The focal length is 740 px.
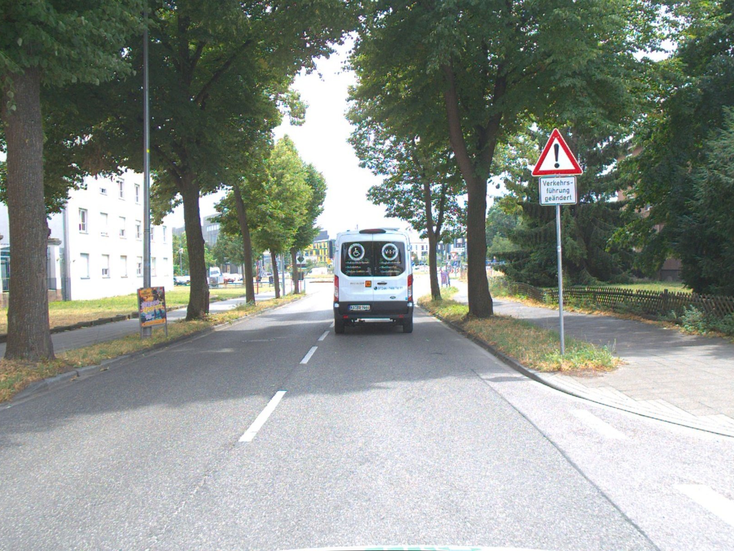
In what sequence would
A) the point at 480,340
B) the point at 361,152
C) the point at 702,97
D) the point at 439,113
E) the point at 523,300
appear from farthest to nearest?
the point at 361,152
the point at 523,300
the point at 702,97
the point at 439,113
the point at 480,340

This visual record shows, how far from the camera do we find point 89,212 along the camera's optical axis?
1899 inches

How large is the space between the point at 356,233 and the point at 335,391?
8.50 meters

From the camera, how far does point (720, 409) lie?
26.2ft

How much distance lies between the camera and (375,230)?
17.7m

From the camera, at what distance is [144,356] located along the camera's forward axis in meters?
15.1

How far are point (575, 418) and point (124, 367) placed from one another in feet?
28.4

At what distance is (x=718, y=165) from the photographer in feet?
47.8

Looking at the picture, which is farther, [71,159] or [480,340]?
[71,159]

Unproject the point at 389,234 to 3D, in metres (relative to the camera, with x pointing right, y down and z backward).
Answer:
(0.53, -0.93, -17.75)

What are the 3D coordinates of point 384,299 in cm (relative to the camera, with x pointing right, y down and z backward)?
(40, 53, -1754)

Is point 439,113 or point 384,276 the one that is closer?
point 384,276

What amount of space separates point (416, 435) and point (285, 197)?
121ft

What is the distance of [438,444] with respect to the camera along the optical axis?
6.66 metres

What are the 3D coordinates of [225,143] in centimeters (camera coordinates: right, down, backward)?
(-425, -378, -2233)

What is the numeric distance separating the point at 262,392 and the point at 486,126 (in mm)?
13322

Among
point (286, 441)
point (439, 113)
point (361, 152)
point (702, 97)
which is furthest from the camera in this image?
point (361, 152)

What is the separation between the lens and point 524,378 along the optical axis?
426 inches

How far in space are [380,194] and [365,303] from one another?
16997mm

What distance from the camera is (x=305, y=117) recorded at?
110 ft

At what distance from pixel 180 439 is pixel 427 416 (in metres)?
2.58

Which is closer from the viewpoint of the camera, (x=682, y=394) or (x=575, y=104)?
(x=682, y=394)

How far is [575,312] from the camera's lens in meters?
22.6
